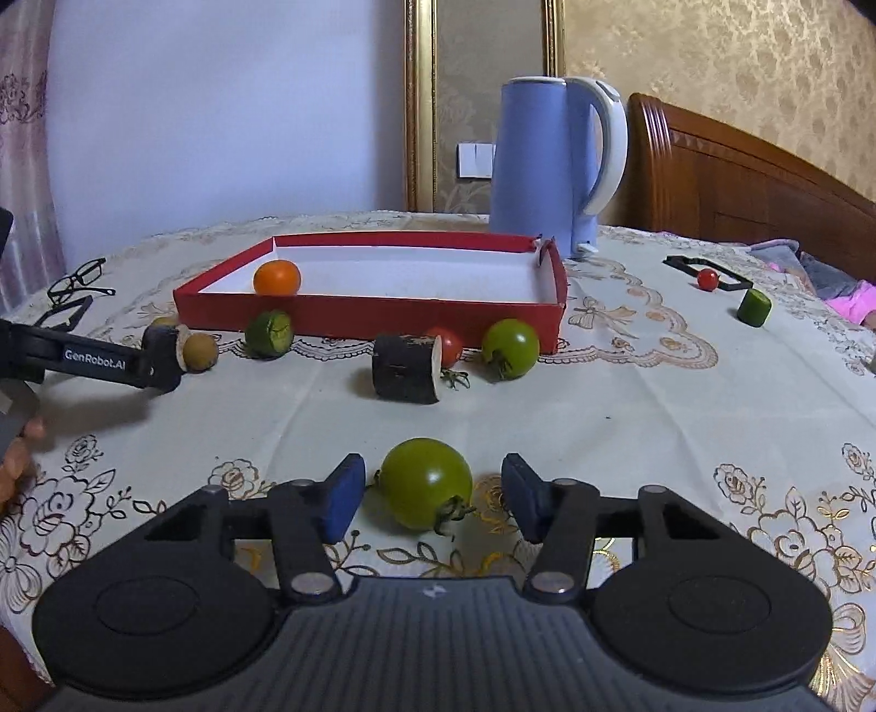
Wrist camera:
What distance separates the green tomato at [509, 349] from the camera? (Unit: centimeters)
22.9 cm
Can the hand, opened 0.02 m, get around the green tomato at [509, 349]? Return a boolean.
false
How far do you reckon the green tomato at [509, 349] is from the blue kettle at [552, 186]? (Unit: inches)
12.0 in
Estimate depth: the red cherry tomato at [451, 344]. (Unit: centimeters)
24.1 cm
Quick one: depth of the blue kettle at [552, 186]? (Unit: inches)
17.2 in
